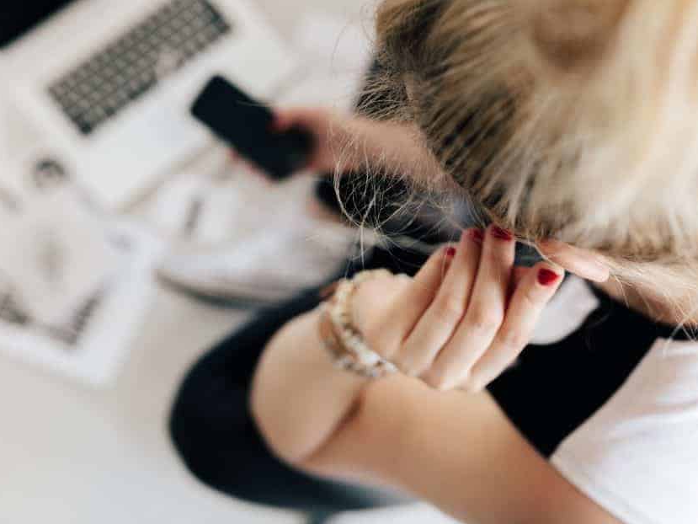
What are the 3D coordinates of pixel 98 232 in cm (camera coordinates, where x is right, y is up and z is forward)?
(-34, 4, 87)

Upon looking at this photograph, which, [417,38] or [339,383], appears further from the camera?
[339,383]

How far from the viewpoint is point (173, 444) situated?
793 mm

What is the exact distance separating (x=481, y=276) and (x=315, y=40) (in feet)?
1.73

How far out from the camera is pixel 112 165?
0.78 m

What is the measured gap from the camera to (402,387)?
1.99 ft

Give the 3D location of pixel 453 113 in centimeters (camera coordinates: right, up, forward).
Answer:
(5, 7, 31)

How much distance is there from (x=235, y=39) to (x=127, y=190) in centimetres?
23

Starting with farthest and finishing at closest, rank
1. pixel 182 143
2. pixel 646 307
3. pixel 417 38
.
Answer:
pixel 182 143, pixel 646 307, pixel 417 38

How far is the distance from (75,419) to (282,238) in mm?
377

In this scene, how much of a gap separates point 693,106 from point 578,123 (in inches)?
1.6

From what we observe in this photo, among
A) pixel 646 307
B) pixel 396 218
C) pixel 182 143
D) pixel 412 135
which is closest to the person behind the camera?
pixel 412 135

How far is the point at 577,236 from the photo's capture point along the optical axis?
307mm

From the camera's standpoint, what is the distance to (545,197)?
29 centimetres

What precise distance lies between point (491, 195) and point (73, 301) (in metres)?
0.70

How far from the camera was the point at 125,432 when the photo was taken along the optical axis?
2.95ft

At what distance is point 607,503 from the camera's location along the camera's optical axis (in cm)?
45

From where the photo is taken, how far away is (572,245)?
0.33 meters

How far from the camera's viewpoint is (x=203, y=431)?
29.1 inches

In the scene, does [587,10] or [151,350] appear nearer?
[587,10]

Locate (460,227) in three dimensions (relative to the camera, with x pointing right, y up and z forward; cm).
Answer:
(9, 3, 52)

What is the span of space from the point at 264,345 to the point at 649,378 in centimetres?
44

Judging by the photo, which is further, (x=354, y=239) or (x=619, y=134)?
(x=354, y=239)
